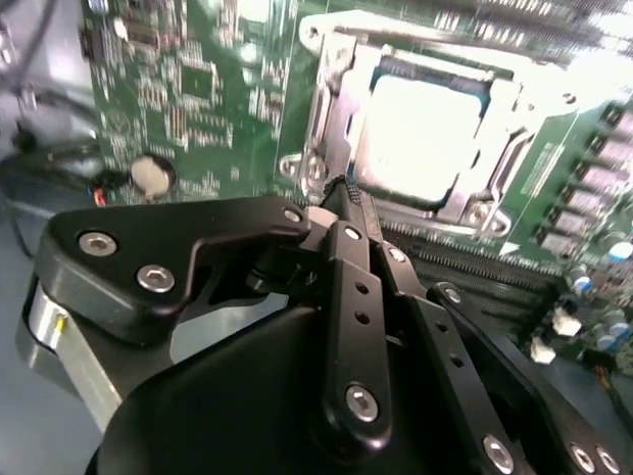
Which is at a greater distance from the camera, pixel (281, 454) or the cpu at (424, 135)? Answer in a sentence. Comparing the cpu at (424, 135) and pixel (281, 454), the more distant object is the cpu at (424, 135).
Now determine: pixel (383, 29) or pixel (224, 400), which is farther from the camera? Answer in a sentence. Of pixel (383, 29) and pixel (224, 400), the more remote from the camera is pixel (383, 29).
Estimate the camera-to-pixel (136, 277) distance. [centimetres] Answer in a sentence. From where the picture was taken, pixel (136, 277) is about 7.2 centimeters away.
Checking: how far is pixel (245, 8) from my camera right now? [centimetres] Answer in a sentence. In camera coordinates, pixel (245, 8) has a depth of 15.0 centimeters.
